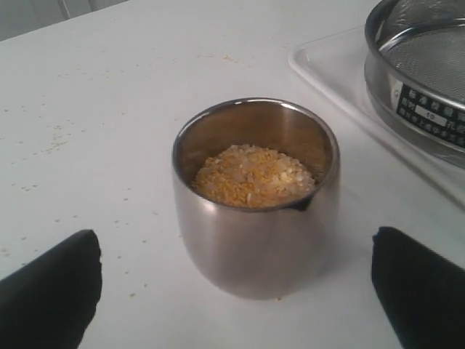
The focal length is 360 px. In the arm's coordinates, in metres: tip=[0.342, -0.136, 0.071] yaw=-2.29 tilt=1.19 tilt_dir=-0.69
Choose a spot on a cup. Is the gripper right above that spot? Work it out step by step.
Cup: pixel (257, 254)
Where the gripper would land: (242, 337)
Error right in the image ≈ 0.007 m
Error up in the image ≈ 0.013 m
Image right, in the arm's axes = (cos(yaw), sin(yaw)) = (cos(-2.29), sin(-2.29)) = (-0.659, -0.752)
Image up, in the arm's axes = (-sin(yaw), cos(yaw)) = (0.752, -0.659)
Move = error right × image right + error up × image up = 0.007 × (-0.659, -0.752) + 0.013 × (0.752, -0.659) = (0.005, -0.014) m
Goal = tip + move = (0.342, -0.136) + (0.005, -0.014) = (0.347, -0.150) m
Distance to move = √(0.005² + (-0.014)²) = 0.015 m
Lined up (within 0.02 m)? 0.015 < 0.02, so yes
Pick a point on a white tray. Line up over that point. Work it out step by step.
White tray: pixel (330, 62)
Where the gripper would land: (242, 337)
Error right in the image ≈ 0.084 m
Error up in the image ≈ 0.236 m
Image right, in the arm's axes = (cos(yaw), sin(yaw)) = (cos(-2.29), sin(-2.29)) = (-0.659, -0.752)
Image up, in the arm's axes = (-sin(yaw), cos(yaw)) = (0.752, -0.659)
Move = error right × image right + error up × image up = 0.084 × (-0.659, -0.752) + 0.236 × (0.752, -0.659) = (0.122, -0.219) m
Goal = tip + move = (0.342, -0.136) + (0.122, -0.219) = (0.464, -0.355) m
Distance to move = √(0.122² + (-0.219)²) = 0.251 m
Lined up already (within 0.02 m)? 0.251 ≥ 0.02, so no
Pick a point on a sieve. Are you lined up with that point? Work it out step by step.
Sieve: pixel (415, 36)
Where the gripper would land: (242, 337)
Error right in the image ≈ 0.165 m
Error up in the image ≈ 0.256 m
Image right, in the arm's axes = (cos(yaw), sin(yaw)) = (cos(-2.29), sin(-2.29)) = (-0.659, -0.752)
Image up, in the arm's axes = (-sin(yaw), cos(yaw)) = (0.752, -0.659)
Move = error right × image right + error up × image up = 0.165 × (-0.659, -0.752) + 0.256 × (0.752, -0.659) = (0.084, -0.293) m
Goal = tip + move = (0.342, -0.136) + (0.084, -0.293) = (0.426, -0.429) m
Distance to move = √(0.084² + (-0.293)²) = 0.305 m
Lined up (within 0.02 m)? 0.305 ≥ 0.02, so no
